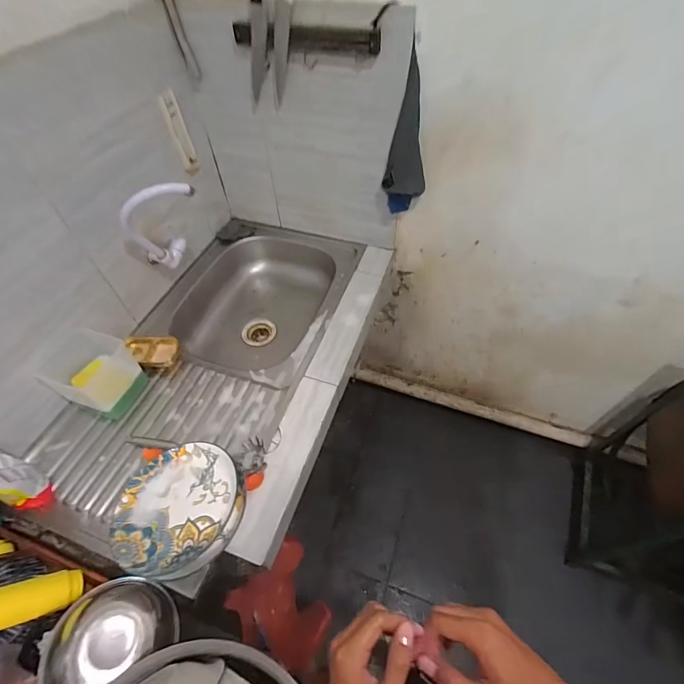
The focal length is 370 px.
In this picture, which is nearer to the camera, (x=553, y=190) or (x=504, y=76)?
(x=504, y=76)

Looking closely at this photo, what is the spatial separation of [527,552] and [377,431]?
0.685 meters

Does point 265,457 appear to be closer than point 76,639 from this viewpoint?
No

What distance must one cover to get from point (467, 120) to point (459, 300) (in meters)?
0.538

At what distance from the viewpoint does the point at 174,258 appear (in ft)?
3.225

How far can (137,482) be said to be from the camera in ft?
2.302

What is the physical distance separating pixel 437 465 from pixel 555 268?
2.867 ft

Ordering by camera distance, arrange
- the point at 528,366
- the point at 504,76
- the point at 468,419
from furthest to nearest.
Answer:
the point at 468,419, the point at 528,366, the point at 504,76

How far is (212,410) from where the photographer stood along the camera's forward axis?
86.0 cm

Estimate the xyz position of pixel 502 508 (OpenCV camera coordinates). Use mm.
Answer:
(598, 618, 1385)

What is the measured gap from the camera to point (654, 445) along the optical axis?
39.84 inches

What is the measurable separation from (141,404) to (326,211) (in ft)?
2.533

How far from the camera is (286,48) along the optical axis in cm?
82.6

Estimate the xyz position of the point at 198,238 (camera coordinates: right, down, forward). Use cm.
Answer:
(-45.0, -32.2, 116.4)

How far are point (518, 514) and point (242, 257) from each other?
1.344 m

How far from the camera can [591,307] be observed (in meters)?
1.085

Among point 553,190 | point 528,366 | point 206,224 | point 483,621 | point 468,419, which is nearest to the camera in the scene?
point 483,621

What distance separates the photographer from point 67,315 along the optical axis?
79.6cm

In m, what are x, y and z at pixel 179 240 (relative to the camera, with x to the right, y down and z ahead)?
(-0.434, -0.271, 0.995)

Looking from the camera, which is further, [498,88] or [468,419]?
[468,419]

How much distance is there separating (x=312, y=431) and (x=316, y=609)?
0.422 m

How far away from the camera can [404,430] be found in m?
1.608

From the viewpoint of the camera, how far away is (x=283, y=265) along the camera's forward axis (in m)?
1.254
